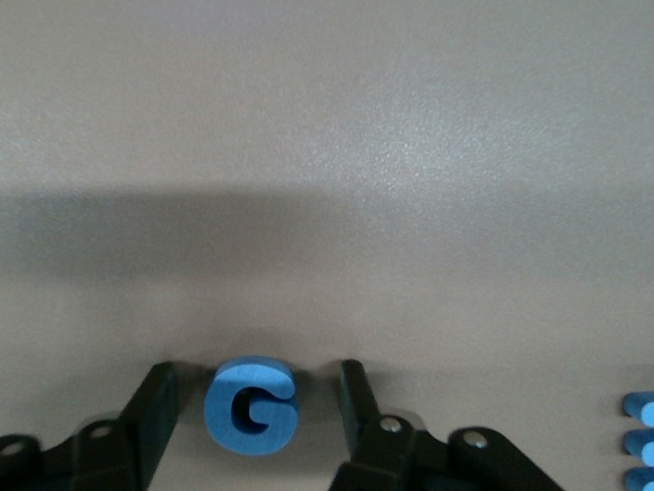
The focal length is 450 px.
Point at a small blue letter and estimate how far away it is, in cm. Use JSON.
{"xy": [250, 413], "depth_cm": 14.7}
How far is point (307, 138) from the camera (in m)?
0.146
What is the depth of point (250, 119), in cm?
14.6
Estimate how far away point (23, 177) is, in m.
0.146
